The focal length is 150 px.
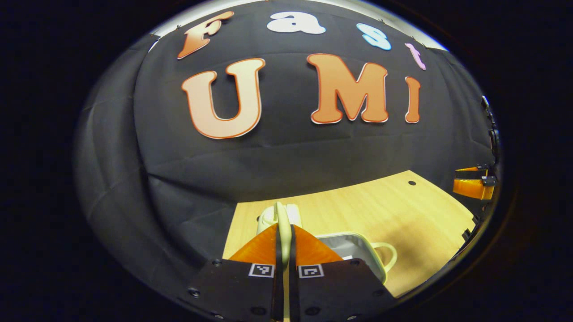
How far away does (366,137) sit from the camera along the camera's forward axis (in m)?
0.568

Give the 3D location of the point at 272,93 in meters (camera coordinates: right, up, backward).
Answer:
(-0.046, 0.278, -0.443)

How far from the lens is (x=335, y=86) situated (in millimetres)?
440

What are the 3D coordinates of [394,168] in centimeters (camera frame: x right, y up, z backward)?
(66.3, -3.4, -69.7)

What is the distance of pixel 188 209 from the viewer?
0.591 m

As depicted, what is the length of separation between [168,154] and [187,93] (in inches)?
12.97

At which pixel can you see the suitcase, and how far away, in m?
[353,250], 0.355 m

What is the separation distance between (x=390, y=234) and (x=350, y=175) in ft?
1.291

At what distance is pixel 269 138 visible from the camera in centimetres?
53.4

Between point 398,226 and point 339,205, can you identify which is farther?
point 339,205

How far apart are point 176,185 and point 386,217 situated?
1002 millimetres

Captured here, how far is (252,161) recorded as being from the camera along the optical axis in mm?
579

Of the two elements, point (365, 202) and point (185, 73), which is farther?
point (365, 202)

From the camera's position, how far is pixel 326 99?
467 mm

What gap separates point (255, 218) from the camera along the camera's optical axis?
603 mm

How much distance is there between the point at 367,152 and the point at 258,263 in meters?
0.697

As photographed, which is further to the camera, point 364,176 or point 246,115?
point 364,176

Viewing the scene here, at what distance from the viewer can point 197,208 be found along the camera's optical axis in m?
0.620
